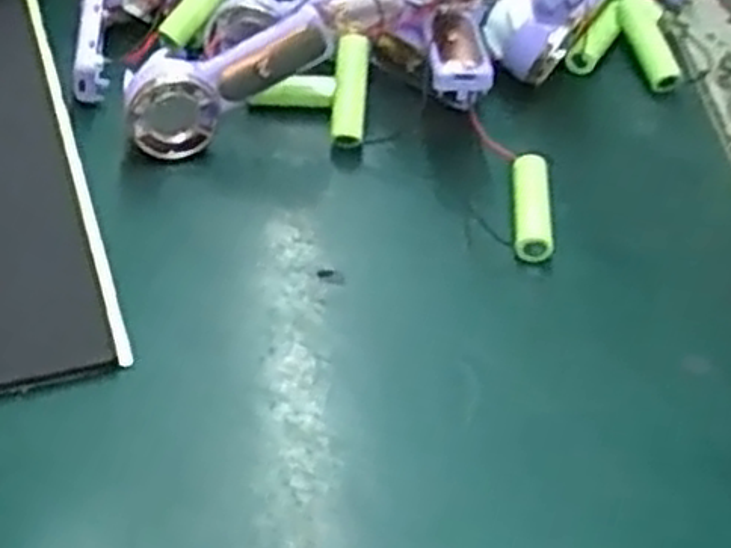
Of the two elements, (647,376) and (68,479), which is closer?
(68,479)

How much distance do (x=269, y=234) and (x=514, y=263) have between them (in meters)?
0.098

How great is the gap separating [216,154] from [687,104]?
22.4cm

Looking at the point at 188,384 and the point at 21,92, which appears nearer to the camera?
the point at 188,384

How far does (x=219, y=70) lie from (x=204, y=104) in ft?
0.055

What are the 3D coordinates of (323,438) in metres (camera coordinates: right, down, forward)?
(-0.015, 0.056, 0.386)

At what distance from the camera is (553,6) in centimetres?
49.0

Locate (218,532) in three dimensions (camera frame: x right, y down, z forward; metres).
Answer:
(-0.047, 0.082, 0.357)

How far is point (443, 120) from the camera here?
1.690ft

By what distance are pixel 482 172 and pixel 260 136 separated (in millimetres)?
99

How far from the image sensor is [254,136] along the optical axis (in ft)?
1.613

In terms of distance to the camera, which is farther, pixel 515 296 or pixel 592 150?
pixel 592 150

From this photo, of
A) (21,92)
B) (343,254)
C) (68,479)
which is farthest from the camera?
(21,92)

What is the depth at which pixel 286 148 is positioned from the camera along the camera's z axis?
49.4cm

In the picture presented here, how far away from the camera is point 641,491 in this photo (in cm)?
38.7

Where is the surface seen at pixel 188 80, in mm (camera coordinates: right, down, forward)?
(-74, -81, 460)

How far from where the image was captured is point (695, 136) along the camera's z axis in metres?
0.515

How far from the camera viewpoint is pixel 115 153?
0.467 meters

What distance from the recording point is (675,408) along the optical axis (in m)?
0.407

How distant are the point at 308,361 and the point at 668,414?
12.8 cm

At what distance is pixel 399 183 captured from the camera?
48.1cm

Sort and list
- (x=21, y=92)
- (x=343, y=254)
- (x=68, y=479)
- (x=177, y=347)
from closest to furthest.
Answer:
(x=68, y=479) < (x=177, y=347) < (x=343, y=254) < (x=21, y=92)
